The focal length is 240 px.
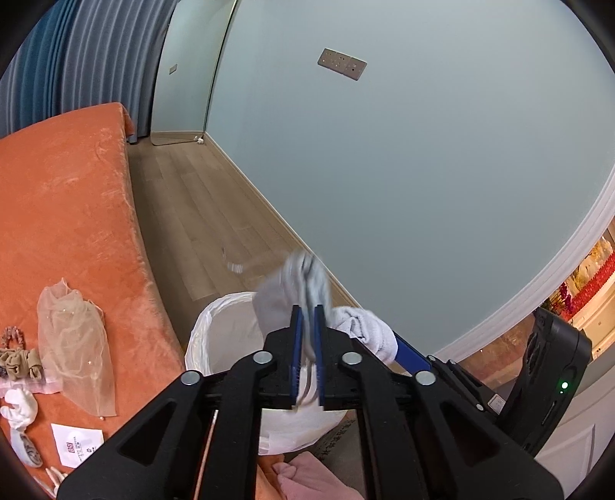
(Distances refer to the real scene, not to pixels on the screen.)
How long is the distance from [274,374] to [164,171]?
5.406ft

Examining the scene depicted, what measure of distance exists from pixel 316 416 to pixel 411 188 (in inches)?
29.82

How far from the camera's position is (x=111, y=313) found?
0.889ft

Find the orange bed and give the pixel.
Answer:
[65,215]

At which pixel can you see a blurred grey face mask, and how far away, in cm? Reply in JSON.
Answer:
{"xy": [291, 284], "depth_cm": 13.2}

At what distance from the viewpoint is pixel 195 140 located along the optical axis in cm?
170.5

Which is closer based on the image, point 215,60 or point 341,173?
point 341,173

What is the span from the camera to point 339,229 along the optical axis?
1049 millimetres

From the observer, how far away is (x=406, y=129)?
70.9cm

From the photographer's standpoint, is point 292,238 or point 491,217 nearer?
point 491,217

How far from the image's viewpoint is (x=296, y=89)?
975 mm

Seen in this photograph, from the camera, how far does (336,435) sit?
54.0cm

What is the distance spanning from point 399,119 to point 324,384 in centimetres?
88.2

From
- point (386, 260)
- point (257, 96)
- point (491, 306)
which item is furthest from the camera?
point (257, 96)

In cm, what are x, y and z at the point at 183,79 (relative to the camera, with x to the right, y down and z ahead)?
(-97.6, -133.0, 130.0)

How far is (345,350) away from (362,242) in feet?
3.036

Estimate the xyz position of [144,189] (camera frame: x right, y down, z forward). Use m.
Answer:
(-0.966, -0.361, 1.122)

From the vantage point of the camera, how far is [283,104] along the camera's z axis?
3.493ft

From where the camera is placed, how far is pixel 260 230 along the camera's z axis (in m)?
1.268
